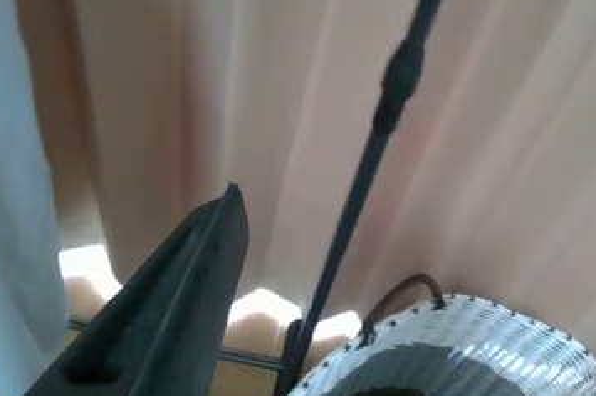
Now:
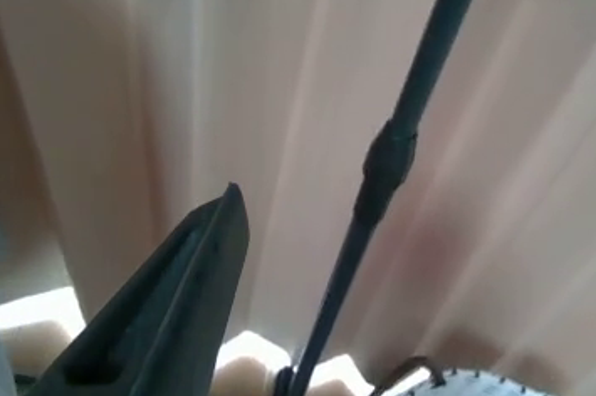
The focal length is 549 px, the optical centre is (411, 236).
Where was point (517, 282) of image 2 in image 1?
[509, 226]
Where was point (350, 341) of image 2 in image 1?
[354, 299]
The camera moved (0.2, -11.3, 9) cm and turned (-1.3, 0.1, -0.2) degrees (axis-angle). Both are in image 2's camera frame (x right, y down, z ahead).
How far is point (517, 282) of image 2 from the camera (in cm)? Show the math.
Match in image 1: (509, 226)
Lens distortion: small
Without the rotation = (509, 226) rotated by (1.3, -0.1, 0.2) degrees = (508, 214)
Parallax in y = 214 - 282 = -68 px
Pixels from centre = 214 - 236 = -22 px
Depth = (focal length × move down - pixels from centre × move ahead) / parallax = (549 × (-11.3) - (-22) × 9) / (-68) = (-6203.7 - (-198)) / (-68) = -6005.7 / (-68) = 88.3 cm
